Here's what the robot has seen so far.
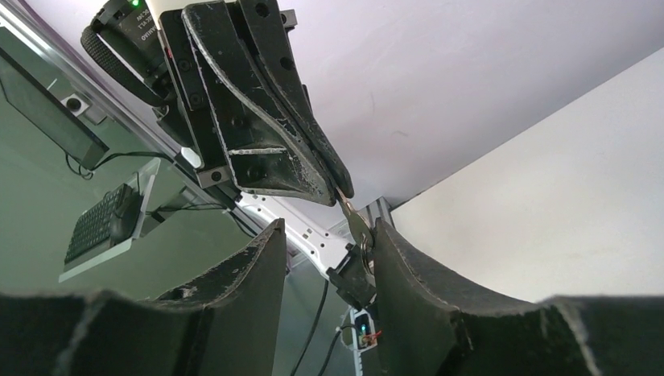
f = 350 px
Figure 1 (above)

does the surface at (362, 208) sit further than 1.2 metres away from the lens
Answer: nope
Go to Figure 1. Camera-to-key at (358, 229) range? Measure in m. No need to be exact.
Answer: Roughly 0.15 metres.
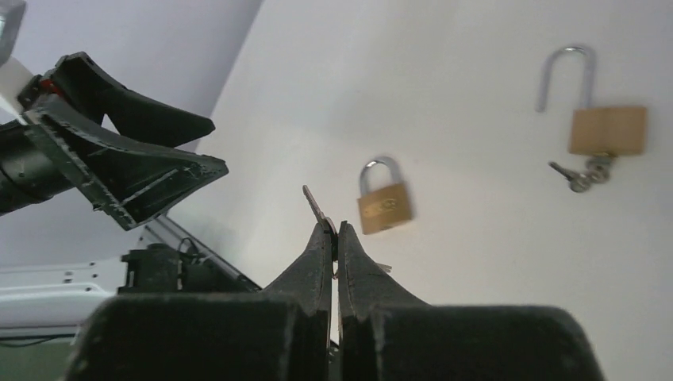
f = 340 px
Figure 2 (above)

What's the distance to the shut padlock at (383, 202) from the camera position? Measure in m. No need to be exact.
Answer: 0.44 metres or so.
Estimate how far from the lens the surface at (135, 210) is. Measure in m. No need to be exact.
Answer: It's about 0.25 metres away.
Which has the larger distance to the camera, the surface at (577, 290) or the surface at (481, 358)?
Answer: It's the surface at (577, 290).
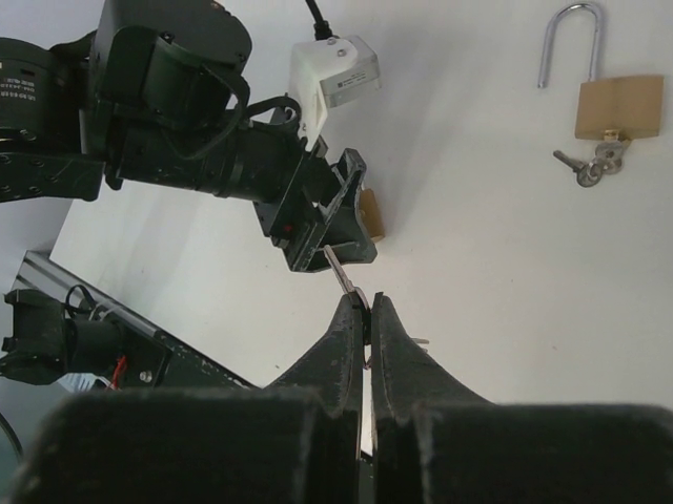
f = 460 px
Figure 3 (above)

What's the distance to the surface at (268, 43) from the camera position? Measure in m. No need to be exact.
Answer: Close to 0.58 metres.
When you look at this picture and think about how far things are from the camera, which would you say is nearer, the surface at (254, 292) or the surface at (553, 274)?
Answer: The surface at (553, 274) is the nearer one.
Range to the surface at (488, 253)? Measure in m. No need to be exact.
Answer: The depth is 0.37 metres.
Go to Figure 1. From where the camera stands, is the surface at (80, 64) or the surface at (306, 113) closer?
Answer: The surface at (306, 113) is closer to the camera.
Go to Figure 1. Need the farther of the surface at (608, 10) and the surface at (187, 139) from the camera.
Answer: It would be the surface at (608, 10).
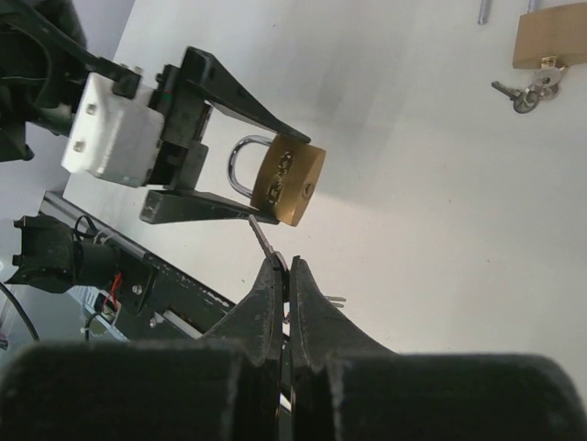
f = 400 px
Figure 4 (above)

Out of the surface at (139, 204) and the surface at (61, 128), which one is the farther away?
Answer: The surface at (139, 204) is the more distant one.
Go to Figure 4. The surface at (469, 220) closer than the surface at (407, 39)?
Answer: yep
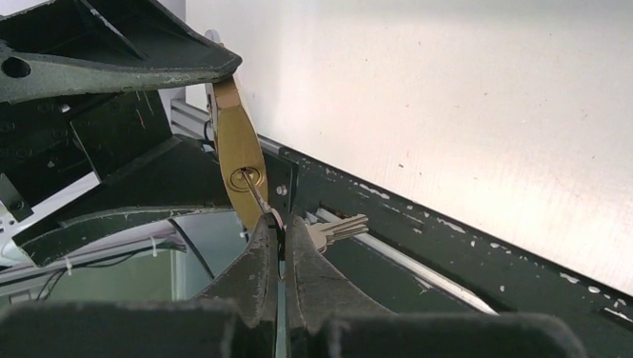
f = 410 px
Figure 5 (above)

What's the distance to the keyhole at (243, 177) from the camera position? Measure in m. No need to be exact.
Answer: Looks like 0.16 metres.
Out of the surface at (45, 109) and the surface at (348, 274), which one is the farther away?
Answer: The surface at (348, 274) sits farther back.
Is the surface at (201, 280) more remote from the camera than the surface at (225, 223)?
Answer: yep
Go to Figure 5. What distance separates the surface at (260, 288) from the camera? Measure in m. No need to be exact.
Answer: 0.08 metres.
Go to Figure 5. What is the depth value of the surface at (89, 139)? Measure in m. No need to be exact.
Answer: Its depth is about 0.20 metres.
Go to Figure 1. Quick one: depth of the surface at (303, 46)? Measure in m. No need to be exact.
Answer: Depth: 0.66 metres.
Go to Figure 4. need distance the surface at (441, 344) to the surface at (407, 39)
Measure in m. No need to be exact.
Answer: I get 0.30 metres.
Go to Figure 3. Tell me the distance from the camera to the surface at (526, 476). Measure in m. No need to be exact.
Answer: 0.03 metres or so.
